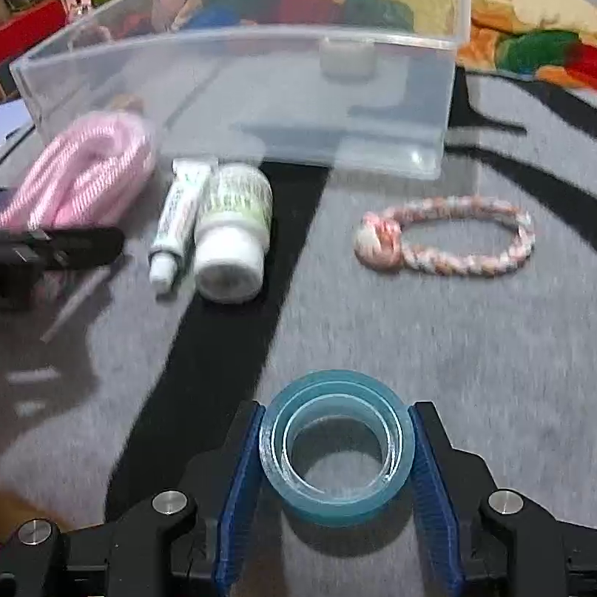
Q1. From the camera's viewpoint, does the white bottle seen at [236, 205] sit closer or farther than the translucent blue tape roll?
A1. Farther.

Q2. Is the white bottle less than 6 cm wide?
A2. Yes.

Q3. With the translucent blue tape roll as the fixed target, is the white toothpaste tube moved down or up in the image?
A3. Down.

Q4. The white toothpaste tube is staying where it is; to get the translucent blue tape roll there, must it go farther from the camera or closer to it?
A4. Farther.

